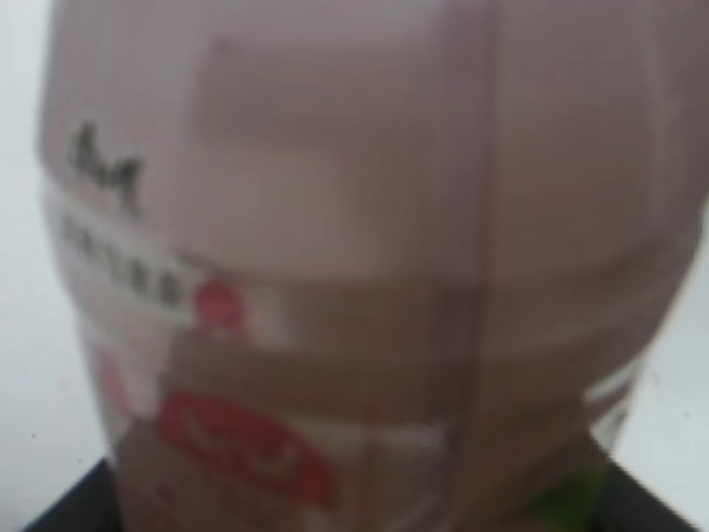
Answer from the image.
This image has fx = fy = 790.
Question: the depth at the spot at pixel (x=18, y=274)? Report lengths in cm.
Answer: 26.2

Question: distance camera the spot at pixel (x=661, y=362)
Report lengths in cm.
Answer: 24.6

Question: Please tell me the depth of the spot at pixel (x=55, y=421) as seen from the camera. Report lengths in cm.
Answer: 21.7

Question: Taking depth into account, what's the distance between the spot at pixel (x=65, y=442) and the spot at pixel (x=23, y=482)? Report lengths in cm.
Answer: 1.5

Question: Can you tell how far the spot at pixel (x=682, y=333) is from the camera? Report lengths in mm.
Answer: 256

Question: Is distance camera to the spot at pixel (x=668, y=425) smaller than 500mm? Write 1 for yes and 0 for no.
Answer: 1

